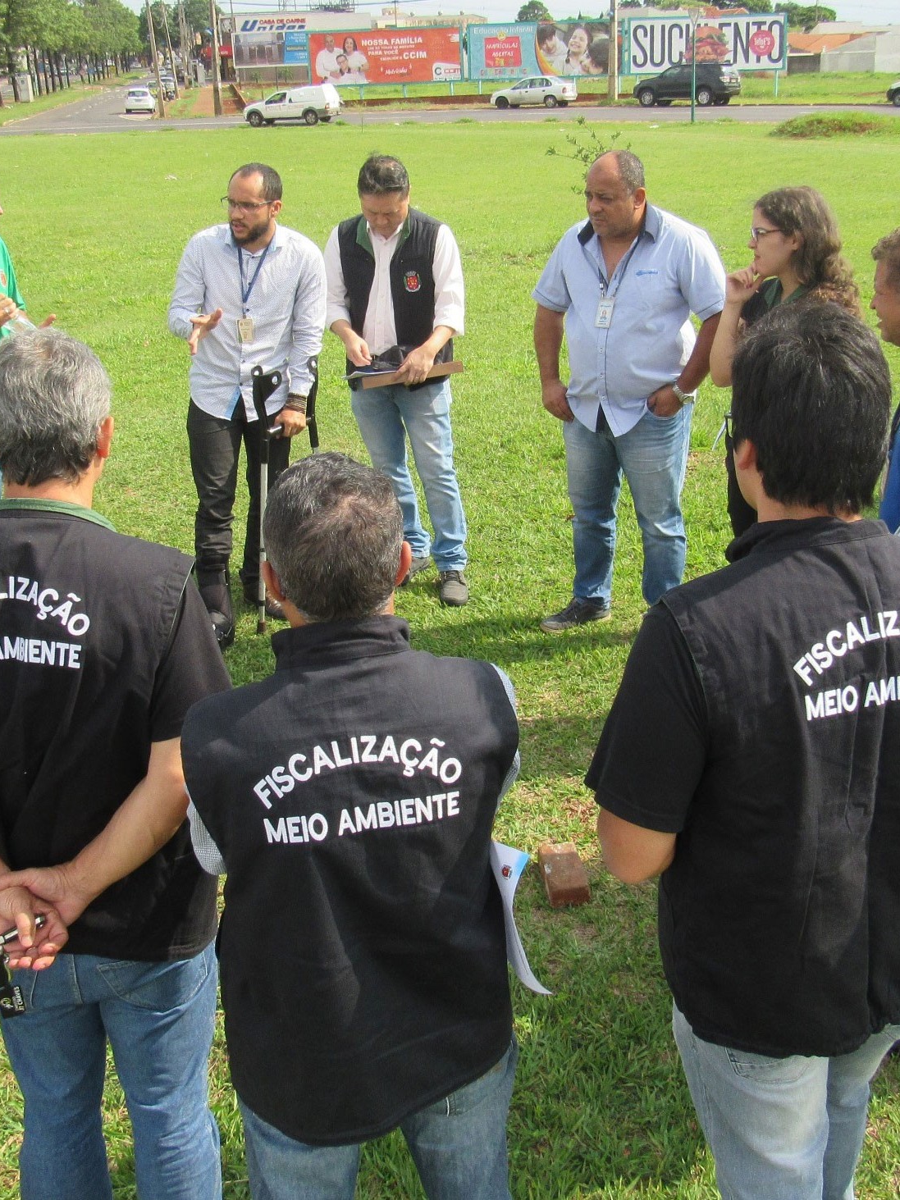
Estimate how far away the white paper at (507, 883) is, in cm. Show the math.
Edge pixels: (507, 845), (530, 990)
Physical size ≈ 25.7 cm
Apparent size = sqrt((530 - 507)^2 + (990 - 845)^2) = 147 px
Focal length ≈ 1110 px
Distance = focal length * physical size / apparent size = 1110 * 25.7 / 147 = 194.1 cm
